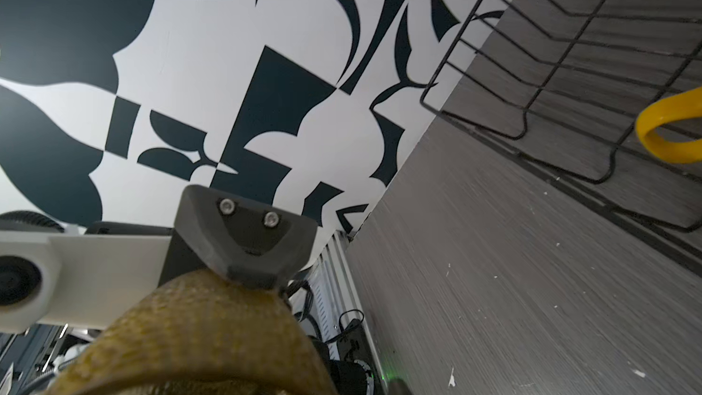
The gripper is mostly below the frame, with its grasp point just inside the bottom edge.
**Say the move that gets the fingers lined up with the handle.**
19.3 cm to the right and 5.7 cm up.

